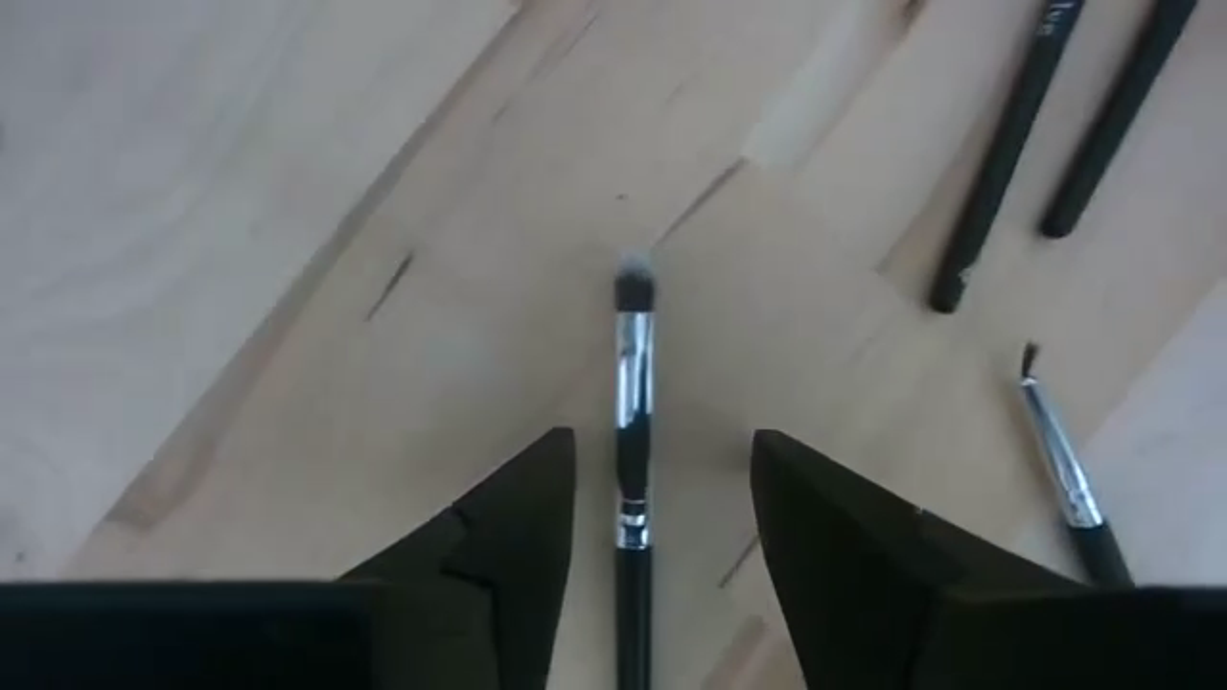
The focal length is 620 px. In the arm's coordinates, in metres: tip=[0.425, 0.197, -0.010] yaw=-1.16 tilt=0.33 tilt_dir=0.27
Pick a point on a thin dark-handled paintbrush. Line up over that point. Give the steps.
Thin dark-handled paintbrush: at (633, 411)
Going straight down, the gripper lands at: (674, 459)
Gap right in the image ≈ -0.008 m
Gap up in the image ≈ 0.009 m
Image right, in the arm's axes = (cos(yaw), sin(yaw)) = (cos(-1.16), sin(-1.16)) = (0.399, -0.917)
Image up, in the arm's axes = (-sin(yaw), cos(yaw)) = (0.917, 0.399)
Move = gap right × image right + gap up × image up = -0.008 × (0.399, -0.917) + 0.009 × (0.917, 0.399) = (0.005, 0.011) m
Goal = tip + move = (0.425, 0.197) + (0.005, 0.011) = (0.430, 0.208) m
Length of the move = √(0.005² + 0.011²) = 0.012 m
Lined up to begin with (within 0.02 m)? 0.012 < 0.02, so yes
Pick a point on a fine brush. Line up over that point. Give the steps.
Fine brush: at (1064, 482)
Going straight down, the gripper lands at: (674, 459)
Gap right in the image ≈ 0.073 m
Gap up in the image ≈ -0.006 m
Image right, in the arm's axes = (cos(yaw), sin(yaw)) = (cos(-1.16), sin(-1.16)) = (0.399, -0.917)
Image up, in the arm's axes = (-sin(yaw), cos(yaw)) = (0.917, 0.399)
Move = gap right × image right + gap up × image up = 0.073 × (0.399, -0.917) + (-0.006) × (0.917, 0.399) = (0.024, -0.069) m
Goal = tip + move = (0.425, 0.197) + (0.024, -0.069) = (0.449, 0.128) m
Length of the move = √(0.024² + (-0.069)²) = 0.073 m
Lined up to begin with (within 0.02 m)? 0.073 ≥ 0.02, so no
